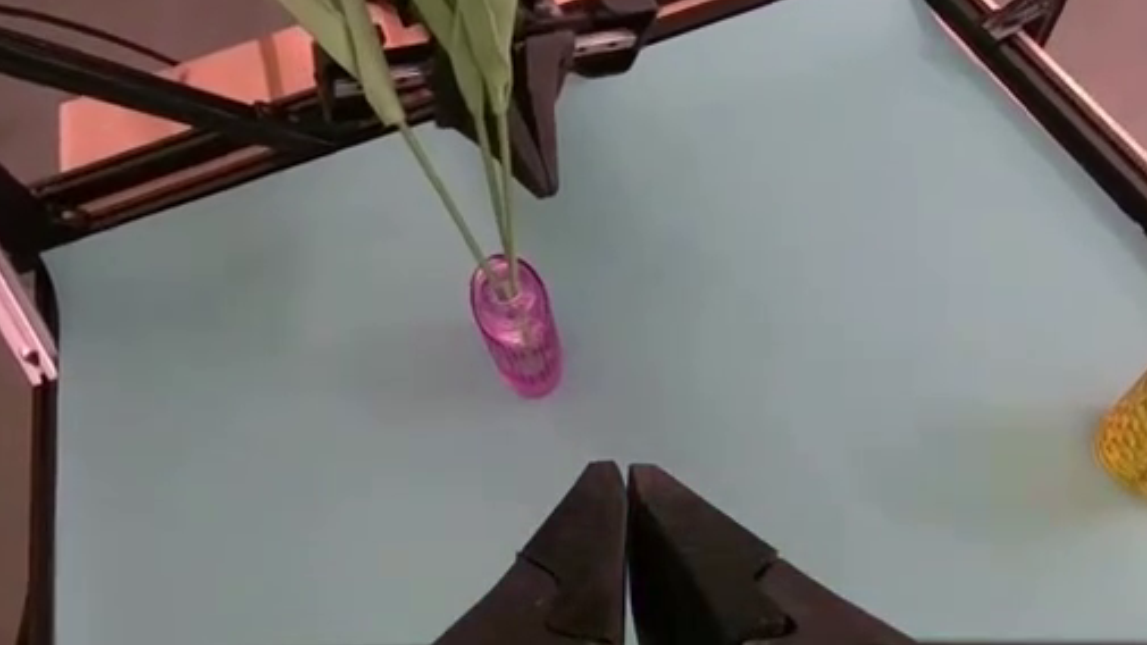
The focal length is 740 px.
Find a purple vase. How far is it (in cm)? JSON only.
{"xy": [516, 319], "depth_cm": 41.8}
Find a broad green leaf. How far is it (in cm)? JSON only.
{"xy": [375, 76], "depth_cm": 33.5}
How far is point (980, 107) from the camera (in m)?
0.540
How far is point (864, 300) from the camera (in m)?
0.479
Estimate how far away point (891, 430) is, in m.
0.437
